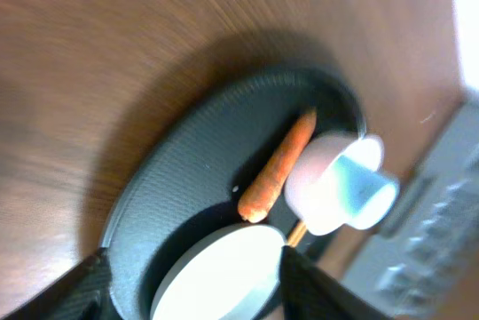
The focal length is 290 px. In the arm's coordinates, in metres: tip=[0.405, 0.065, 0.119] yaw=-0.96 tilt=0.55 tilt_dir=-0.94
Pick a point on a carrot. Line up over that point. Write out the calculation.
Carrot: pixel (262, 194)
Where the gripper would land: (95, 136)
Gap right in the image ≈ 0.143 m
Gap up in the image ≈ -0.080 m
Image right, in the arm's axes = (cos(yaw), sin(yaw)) = (cos(-0.96), sin(-0.96)) = (0.574, -0.819)
Image up, in the arm's axes = (-sin(yaw), cos(yaw)) = (0.819, 0.574)
Move = gap right × image right + gap up × image up = 0.143 × (0.574, -0.819) + (-0.080) × (0.819, 0.574) = (0.017, -0.163) m
Target = tip + move = (0.405, 0.065) + (0.017, -0.163) = (0.422, -0.098) m
Distance to move = √(0.017² + (-0.163)²) = 0.164 m
Already lined up (within 0.02 m)? 0.164 ≥ 0.02, so no
